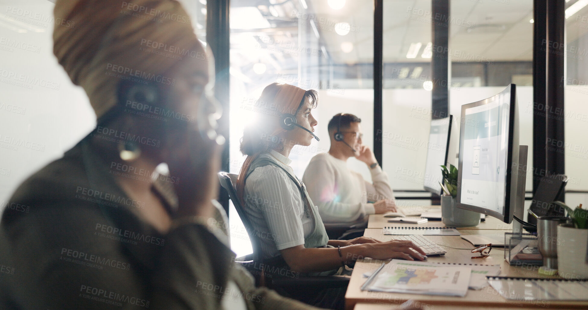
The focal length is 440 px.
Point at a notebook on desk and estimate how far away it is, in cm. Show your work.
Position in the image: (420, 278)
Edges: (368, 278), (469, 279)
Size in the image = sqrt((469 - 368)^2 + (279 - 278)^2) = 101 px
Real size ≈ 22.9 cm
Depth = focal length * real size / size in the image = 440 * 22.9 / 101 = 99.8 cm
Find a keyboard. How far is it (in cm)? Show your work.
Position in the image: (422, 244)
Edges: (394, 236), (446, 252)
Size in the image = sqrt((446 - 394)^2 + (252 - 236)^2) = 54 px
Real size ≈ 16.4 cm
Depth = focal length * real size / size in the image = 440 * 16.4 / 54 = 133.6 cm
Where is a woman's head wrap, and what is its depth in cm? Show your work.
Position in the image: (268, 125)
Edges: (237, 195), (288, 84)
Size in the image = sqrt((288 - 237)^2 + (195 - 84)^2) = 122 px
Real size ≈ 42.0 cm
Depth = focal length * real size / size in the image = 440 * 42.0 / 122 = 151.5 cm
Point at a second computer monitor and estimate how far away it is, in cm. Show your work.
Position in the image: (489, 156)
Edges: (486, 213), (493, 96)
Size in the image = sqrt((493 - 486)^2 + (213 - 96)^2) = 117 px
Real size ≈ 34.8 cm
Depth = focal length * real size / size in the image = 440 * 34.8 / 117 = 130.9 cm
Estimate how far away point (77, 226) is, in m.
0.477
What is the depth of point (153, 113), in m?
0.469
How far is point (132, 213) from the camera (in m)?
0.491
